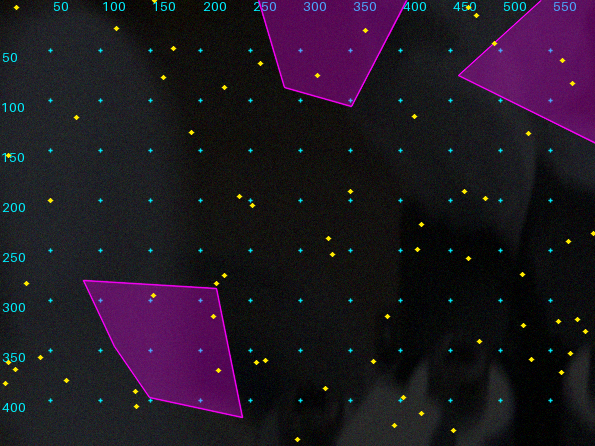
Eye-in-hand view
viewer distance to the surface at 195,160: 122.4 cm.
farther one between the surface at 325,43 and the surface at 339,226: The surface at 325,43.
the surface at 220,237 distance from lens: 108.7 cm.
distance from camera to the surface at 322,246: 105.4 cm.
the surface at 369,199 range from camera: 111.3 cm.
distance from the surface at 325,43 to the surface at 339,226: 47.5 cm.
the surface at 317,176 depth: 116.8 cm.
